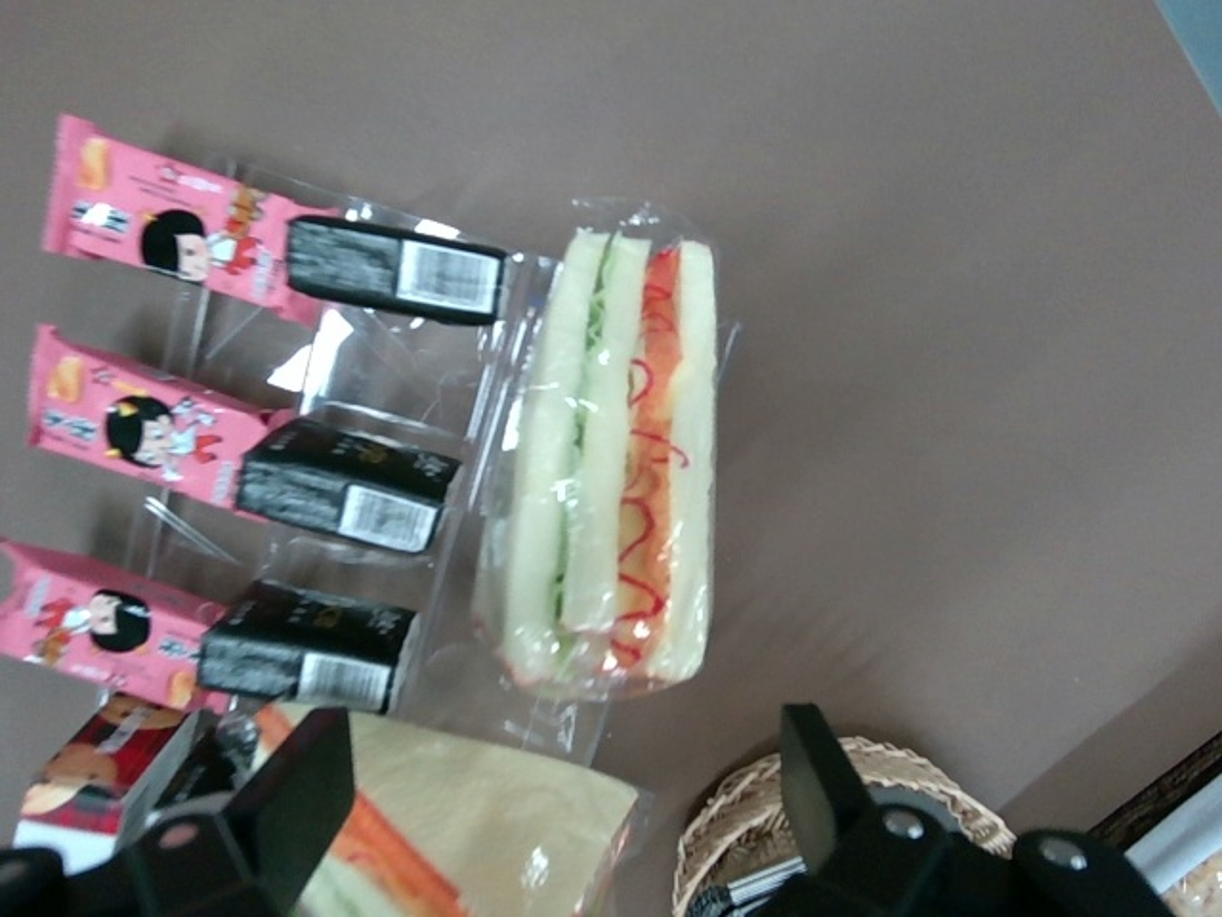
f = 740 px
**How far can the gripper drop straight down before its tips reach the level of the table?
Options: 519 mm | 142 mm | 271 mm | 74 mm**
271 mm

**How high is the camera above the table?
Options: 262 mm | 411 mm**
411 mm

